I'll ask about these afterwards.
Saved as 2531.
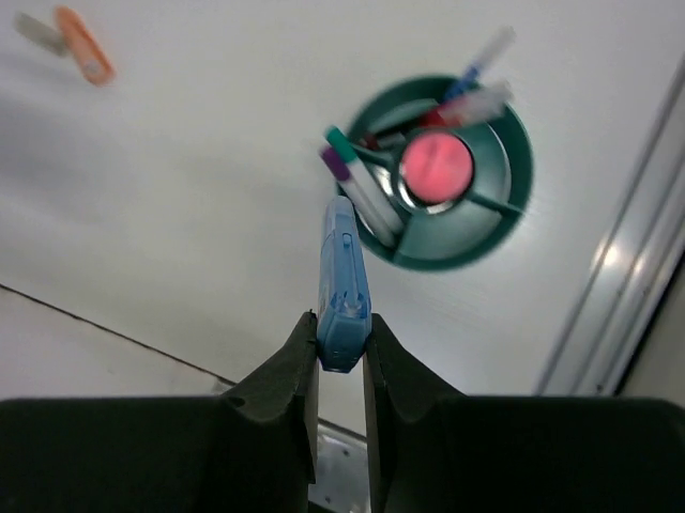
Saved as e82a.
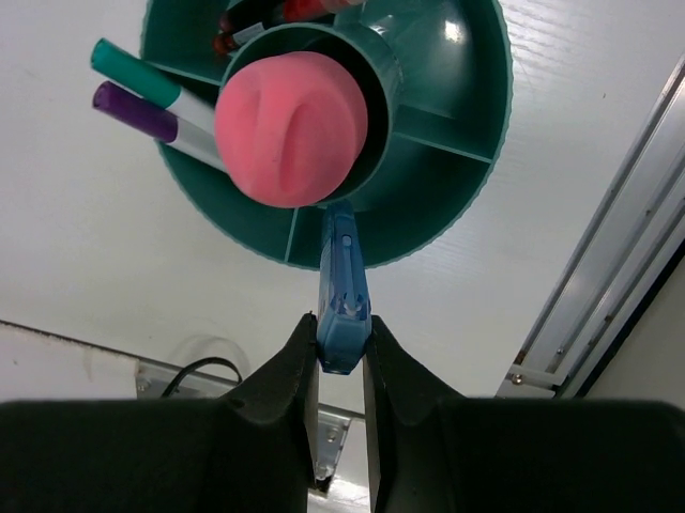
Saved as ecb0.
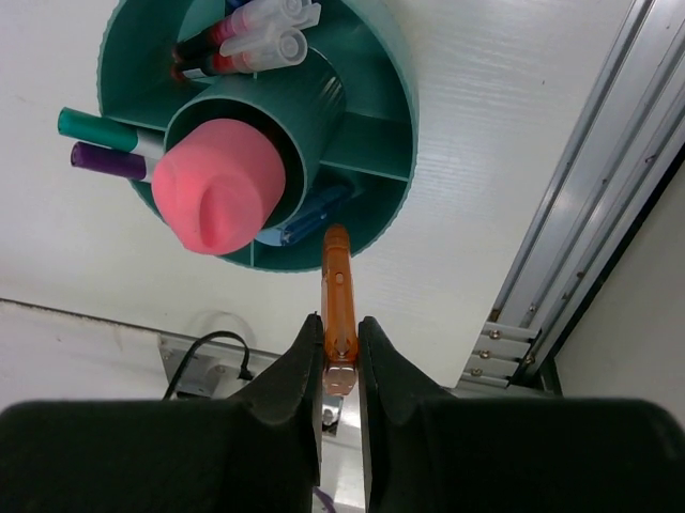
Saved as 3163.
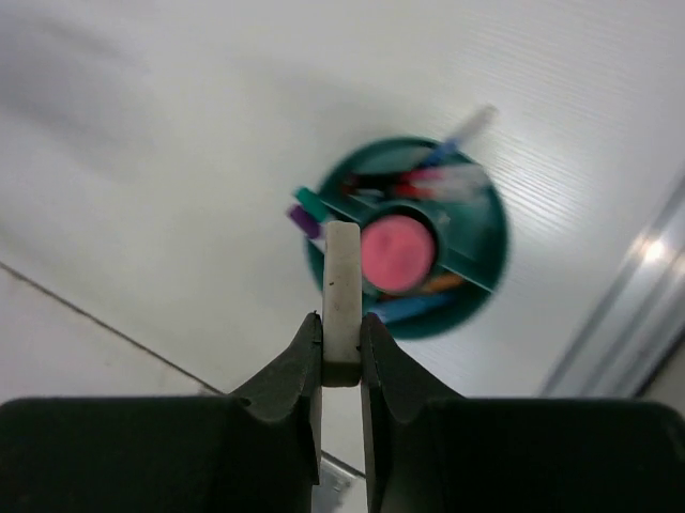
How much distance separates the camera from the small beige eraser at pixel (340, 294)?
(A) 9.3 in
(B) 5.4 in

B

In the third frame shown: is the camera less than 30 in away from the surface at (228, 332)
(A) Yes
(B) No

A

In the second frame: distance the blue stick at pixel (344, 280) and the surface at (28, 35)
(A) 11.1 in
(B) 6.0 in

A

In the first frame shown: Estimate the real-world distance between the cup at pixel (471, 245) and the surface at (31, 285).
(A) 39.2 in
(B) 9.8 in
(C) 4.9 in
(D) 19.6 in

D

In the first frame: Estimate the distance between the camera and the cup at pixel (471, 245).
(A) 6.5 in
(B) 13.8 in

B

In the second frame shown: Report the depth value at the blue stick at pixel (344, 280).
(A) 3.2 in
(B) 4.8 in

B

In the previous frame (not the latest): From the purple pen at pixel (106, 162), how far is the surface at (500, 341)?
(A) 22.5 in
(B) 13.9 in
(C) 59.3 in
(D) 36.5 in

B

